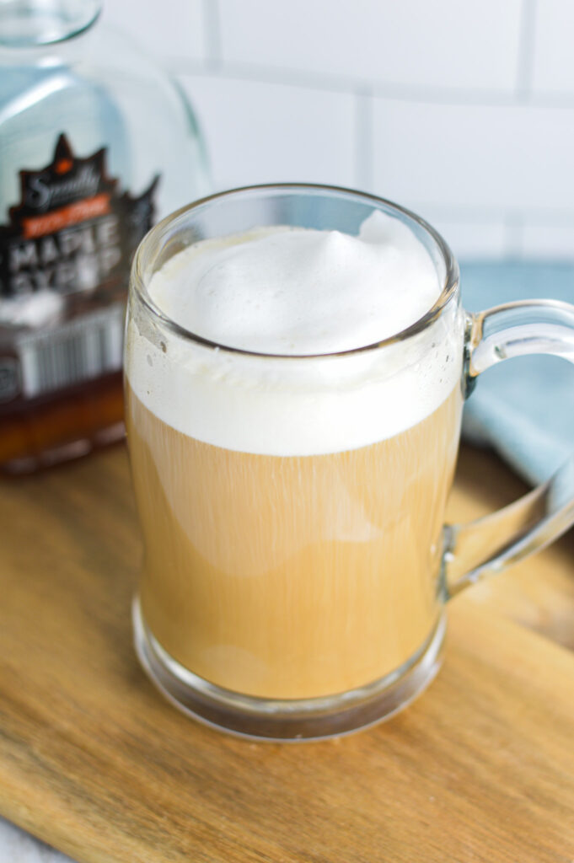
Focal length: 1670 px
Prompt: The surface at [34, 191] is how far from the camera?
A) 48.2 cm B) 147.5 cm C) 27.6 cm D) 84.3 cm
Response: A

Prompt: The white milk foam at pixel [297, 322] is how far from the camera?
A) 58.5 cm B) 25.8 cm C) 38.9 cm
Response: C

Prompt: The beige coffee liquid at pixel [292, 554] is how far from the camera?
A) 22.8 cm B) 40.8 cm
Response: B

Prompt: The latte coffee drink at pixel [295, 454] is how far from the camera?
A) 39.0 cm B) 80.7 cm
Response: A

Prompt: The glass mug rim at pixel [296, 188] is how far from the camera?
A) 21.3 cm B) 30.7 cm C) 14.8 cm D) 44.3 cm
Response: D

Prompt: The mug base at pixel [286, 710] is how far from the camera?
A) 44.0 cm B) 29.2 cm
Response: A

